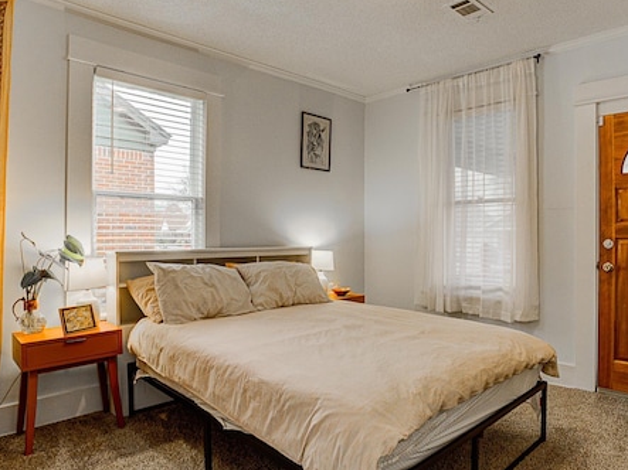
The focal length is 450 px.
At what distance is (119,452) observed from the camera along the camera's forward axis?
2.57 meters

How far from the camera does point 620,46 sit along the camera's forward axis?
305 centimetres

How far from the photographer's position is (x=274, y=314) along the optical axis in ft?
9.92

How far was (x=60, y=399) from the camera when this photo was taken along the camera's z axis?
3.02 m

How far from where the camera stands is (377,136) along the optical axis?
4.82 meters

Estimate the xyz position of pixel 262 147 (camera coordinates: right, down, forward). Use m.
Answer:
(-0.43, -0.77, 4.07)

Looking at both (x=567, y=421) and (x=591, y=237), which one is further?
(x=591, y=237)

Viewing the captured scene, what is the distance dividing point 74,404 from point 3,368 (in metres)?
0.46

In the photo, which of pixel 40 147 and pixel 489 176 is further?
pixel 489 176

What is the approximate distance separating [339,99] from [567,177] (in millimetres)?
2385

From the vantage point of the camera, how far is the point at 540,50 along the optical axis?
3.44 metres

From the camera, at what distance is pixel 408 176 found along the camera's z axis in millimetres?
4523

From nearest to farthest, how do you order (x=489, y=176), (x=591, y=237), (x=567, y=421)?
(x=567, y=421), (x=591, y=237), (x=489, y=176)

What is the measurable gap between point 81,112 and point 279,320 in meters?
1.89

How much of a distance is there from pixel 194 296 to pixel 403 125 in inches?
110

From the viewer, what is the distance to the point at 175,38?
3538 millimetres

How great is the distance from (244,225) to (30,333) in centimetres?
169

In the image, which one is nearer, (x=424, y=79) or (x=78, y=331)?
(x=78, y=331)

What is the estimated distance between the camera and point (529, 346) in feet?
7.50

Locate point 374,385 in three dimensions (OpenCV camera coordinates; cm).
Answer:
(23, 56, 165)

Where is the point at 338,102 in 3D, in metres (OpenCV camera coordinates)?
(0.27, -1.38, 4.68)

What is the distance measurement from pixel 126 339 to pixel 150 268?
0.50 meters

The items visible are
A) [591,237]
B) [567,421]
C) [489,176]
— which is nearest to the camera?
[567,421]
